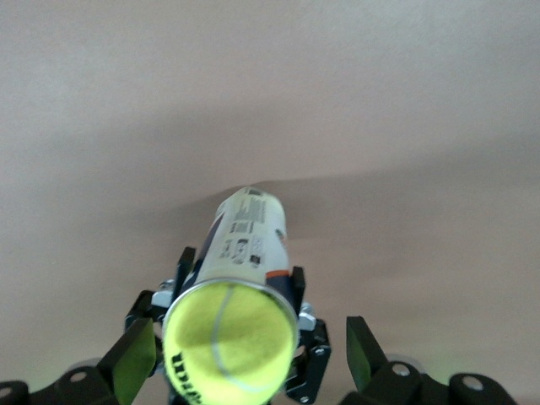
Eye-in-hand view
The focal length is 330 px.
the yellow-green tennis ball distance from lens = 17 centimeters.
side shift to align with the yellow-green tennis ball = 1 centimeter to the left.
